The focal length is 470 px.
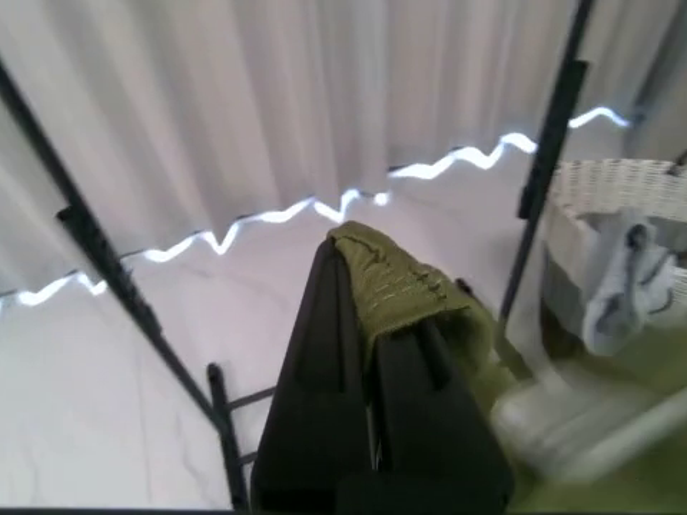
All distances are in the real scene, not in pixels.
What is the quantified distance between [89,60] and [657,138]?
171.1 cm

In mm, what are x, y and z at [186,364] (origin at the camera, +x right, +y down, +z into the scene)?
(-434, 297, 1256)

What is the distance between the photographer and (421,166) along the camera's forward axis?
5.564 ft

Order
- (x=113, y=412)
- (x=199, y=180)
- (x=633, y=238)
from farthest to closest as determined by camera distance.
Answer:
(x=199, y=180), (x=113, y=412), (x=633, y=238)

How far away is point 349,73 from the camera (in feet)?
4.29

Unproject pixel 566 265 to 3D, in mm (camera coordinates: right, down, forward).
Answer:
(418, 15, 900)

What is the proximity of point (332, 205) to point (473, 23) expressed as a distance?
68.3cm

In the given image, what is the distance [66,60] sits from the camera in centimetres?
102.9

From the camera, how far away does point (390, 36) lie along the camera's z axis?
127.7 cm

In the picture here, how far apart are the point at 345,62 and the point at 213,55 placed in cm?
35.7

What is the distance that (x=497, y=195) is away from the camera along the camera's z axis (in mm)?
1613

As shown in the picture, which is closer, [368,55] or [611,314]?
[611,314]

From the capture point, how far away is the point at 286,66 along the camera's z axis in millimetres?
1248

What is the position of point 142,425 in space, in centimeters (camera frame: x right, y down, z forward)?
(-51.1, 42.9, 114.2)

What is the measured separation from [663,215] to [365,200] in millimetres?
855

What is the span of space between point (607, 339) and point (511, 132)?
1.15 meters

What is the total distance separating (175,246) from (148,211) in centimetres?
17.5

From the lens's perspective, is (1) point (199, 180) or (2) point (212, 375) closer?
(2) point (212, 375)

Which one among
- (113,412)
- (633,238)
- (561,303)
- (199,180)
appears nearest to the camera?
(633,238)

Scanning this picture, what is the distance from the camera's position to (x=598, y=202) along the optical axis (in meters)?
1.07

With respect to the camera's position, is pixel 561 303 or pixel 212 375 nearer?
pixel 561 303

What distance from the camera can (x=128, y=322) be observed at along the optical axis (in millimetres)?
1352

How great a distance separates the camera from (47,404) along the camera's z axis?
3.904 ft
